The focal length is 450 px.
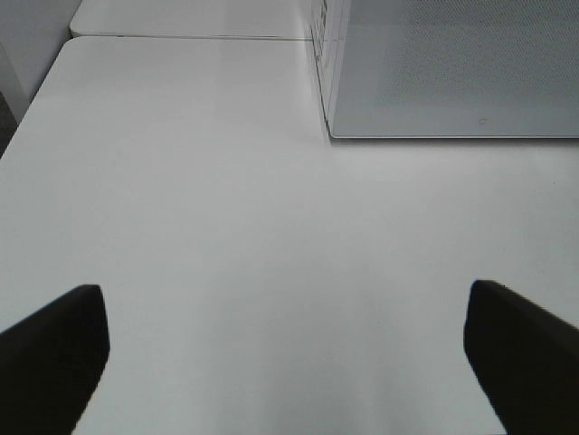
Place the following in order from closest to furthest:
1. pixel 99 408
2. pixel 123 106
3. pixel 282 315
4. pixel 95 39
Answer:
pixel 99 408 → pixel 282 315 → pixel 123 106 → pixel 95 39

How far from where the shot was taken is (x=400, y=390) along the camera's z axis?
13.17 inches

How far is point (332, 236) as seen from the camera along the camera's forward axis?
1.423 feet

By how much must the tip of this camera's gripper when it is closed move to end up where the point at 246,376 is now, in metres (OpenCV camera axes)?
(-0.031, 0.102, 0.215)

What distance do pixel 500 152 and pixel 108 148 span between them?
450 millimetres

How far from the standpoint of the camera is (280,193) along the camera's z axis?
47.1 centimetres

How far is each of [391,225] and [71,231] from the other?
1.012ft

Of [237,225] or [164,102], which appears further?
[164,102]

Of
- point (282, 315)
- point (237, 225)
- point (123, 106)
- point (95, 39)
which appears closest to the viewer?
point (282, 315)

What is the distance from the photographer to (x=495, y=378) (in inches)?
4.27

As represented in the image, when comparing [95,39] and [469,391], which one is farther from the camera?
[95,39]

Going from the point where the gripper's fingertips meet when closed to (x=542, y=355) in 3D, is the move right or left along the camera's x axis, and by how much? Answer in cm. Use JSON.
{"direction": "right", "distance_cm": 5.1}

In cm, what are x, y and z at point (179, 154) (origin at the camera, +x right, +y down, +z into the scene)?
(-12.2, -4.9, 50.5)

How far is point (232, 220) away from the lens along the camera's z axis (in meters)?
0.442

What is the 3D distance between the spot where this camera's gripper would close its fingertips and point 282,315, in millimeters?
260

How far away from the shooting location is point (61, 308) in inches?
3.96

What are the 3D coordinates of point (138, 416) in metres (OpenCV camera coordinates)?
(-0.104, 0.152, 0.314)

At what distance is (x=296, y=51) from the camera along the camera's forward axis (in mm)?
659

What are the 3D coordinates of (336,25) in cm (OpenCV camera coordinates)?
(4.9, -17.0, 44.4)

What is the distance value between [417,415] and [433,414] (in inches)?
0.48

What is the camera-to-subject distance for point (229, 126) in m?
0.542

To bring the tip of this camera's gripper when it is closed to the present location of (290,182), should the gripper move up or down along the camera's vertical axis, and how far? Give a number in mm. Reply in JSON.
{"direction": "up", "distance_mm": 48}

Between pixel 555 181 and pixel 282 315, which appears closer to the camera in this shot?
pixel 282 315

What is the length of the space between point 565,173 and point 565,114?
0.068m

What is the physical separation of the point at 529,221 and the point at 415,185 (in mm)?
116

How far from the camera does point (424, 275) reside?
0.408 meters

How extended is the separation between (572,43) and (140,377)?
495 millimetres
